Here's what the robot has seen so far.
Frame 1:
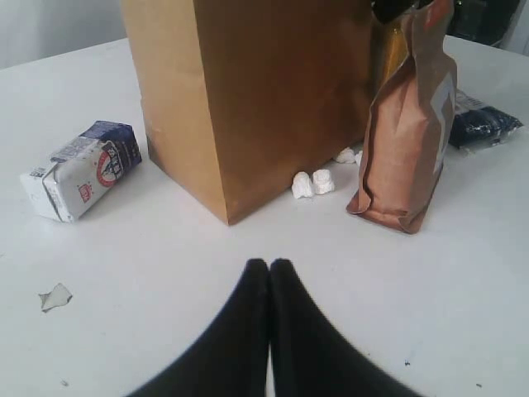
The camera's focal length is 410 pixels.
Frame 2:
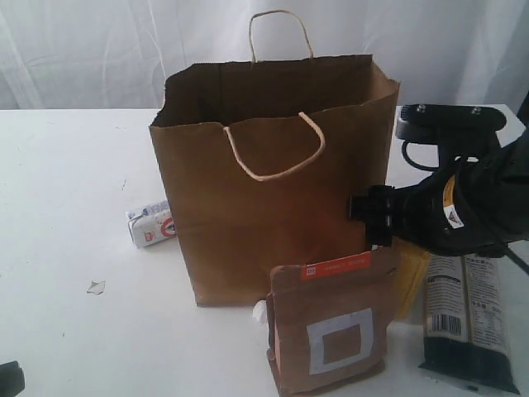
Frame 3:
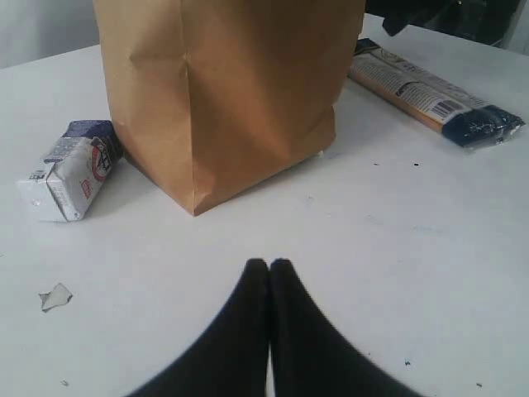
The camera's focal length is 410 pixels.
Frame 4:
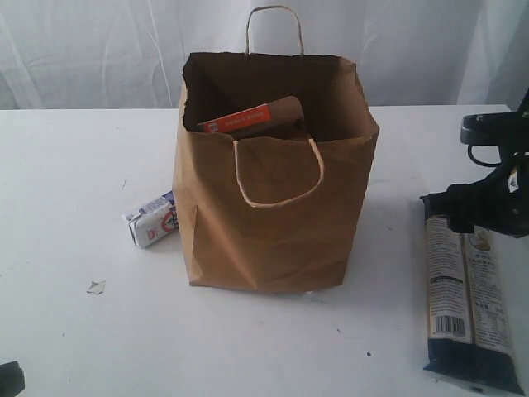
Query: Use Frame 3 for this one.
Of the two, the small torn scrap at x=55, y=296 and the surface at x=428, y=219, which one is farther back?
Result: That's the surface at x=428, y=219.
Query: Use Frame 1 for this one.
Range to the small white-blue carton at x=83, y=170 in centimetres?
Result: Approximately 35.7 centimeters.
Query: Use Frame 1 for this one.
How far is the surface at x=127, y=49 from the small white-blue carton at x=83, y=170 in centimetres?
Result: About 44.9 centimeters apart.
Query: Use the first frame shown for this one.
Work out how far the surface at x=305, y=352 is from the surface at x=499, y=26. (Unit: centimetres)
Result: It comes to 288.6 centimeters.
